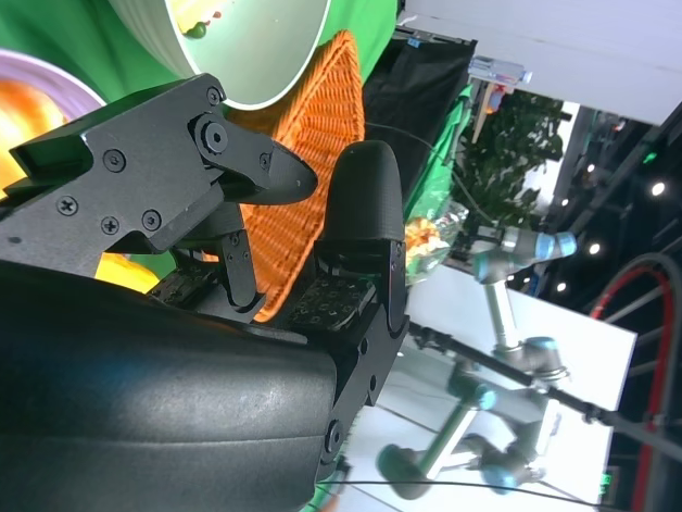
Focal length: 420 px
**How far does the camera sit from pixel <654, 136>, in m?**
approx. 4.96 m

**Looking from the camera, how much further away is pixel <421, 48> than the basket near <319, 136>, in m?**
approx. 0.63 m

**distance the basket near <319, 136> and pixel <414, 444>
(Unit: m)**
approx. 1.59 m

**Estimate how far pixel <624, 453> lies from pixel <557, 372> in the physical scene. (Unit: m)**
approx. 2.52 m

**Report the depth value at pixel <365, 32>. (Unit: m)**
approx. 0.66 m

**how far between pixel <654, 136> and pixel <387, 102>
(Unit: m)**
approx. 5.39 m

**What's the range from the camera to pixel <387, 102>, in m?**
approx. 1.14 m

